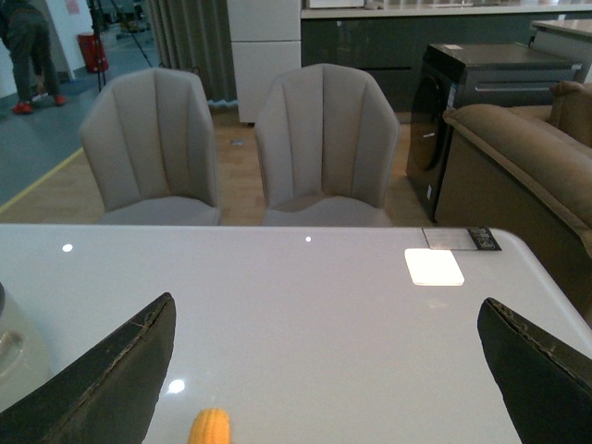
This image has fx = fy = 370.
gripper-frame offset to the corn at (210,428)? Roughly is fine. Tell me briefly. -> Should be 10 cm left, 29 cm down and 14 cm forward.
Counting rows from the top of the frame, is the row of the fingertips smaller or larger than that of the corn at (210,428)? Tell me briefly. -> The row number is smaller for the fingertips.
